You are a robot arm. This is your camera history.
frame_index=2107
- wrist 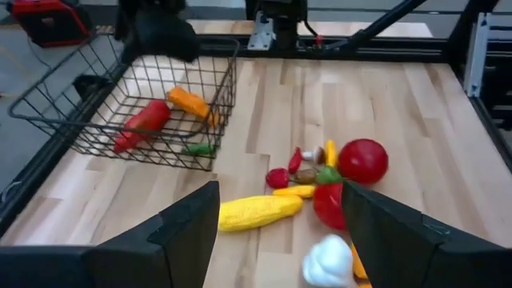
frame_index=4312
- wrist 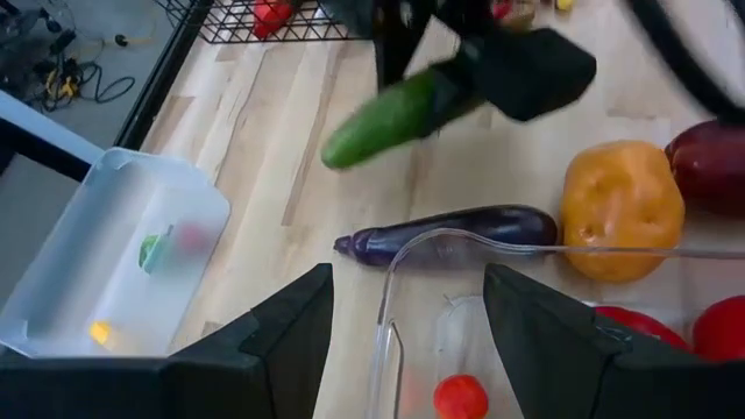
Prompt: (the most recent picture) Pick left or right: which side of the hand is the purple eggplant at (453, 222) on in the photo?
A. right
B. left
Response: A

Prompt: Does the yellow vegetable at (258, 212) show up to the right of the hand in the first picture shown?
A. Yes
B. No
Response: B

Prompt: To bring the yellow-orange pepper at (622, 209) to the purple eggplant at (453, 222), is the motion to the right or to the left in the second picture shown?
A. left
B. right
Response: A

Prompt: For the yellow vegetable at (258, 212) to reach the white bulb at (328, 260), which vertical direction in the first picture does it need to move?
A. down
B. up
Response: A

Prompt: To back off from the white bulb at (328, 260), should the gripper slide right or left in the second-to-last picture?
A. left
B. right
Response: A

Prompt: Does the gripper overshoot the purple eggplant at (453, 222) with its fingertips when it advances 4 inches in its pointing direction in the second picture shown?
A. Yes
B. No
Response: B

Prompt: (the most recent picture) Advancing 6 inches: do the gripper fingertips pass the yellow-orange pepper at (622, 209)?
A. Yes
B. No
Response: A

